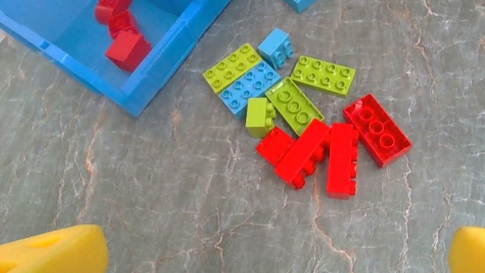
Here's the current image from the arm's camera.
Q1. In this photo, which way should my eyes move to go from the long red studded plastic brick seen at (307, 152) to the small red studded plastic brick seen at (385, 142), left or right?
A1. right

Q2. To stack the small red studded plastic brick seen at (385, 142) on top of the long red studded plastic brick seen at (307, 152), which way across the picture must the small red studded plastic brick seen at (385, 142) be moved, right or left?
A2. left

